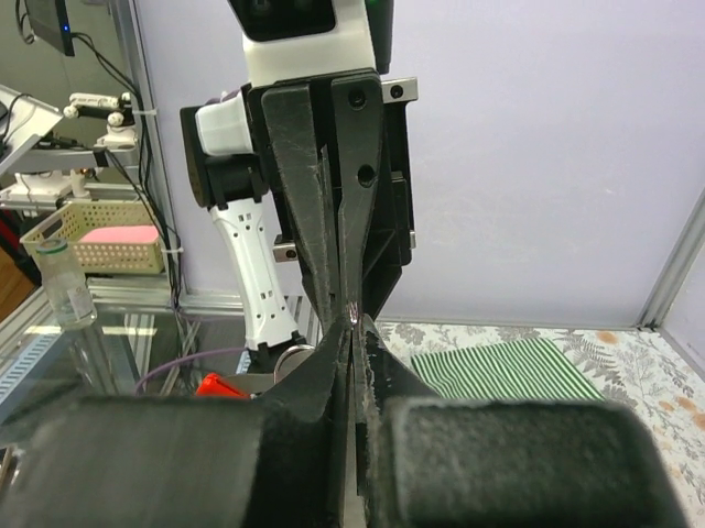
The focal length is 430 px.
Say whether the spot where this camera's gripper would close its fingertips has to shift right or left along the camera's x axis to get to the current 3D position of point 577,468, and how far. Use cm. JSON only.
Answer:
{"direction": "right", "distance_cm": 1.7}

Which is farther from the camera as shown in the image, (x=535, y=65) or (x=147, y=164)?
(x=147, y=164)

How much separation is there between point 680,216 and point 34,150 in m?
1.179

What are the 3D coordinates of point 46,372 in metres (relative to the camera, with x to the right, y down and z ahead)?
(-0.511, 0.171, 0.704)

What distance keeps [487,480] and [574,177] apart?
87.0 centimetres

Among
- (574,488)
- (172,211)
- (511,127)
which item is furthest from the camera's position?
(172,211)

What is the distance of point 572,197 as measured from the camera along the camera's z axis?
2.649ft

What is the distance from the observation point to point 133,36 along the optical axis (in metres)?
0.650

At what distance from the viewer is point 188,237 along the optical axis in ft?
2.780

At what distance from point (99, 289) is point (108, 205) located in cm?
31.1

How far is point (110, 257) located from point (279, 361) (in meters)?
0.598

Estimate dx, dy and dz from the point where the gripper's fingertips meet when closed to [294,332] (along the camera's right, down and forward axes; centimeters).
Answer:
(-8.3, 6.8, 43.4)

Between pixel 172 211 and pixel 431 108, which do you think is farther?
pixel 172 211

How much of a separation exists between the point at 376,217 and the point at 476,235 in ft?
2.209

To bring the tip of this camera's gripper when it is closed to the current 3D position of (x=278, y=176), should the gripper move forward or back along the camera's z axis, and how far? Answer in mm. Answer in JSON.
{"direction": "forward", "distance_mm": 57}

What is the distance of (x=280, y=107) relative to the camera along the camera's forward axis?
0.597 ft

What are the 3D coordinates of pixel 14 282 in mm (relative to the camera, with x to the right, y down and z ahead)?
(-1606, 62, 2003)

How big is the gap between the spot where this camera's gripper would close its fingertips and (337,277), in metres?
0.033

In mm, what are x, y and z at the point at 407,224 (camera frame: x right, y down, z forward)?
(26, -23, 224)

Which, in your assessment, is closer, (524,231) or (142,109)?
(142,109)

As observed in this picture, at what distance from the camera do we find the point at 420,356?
2.547 ft

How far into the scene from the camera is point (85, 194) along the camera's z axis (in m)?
1.269

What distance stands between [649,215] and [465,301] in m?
0.390

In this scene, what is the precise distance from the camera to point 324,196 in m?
0.185

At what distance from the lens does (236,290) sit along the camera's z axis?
916 mm

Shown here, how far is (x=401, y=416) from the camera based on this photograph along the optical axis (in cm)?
3.5

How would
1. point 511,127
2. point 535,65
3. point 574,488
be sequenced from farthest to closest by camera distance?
point 511,127 → point 535,65 → point 574,488
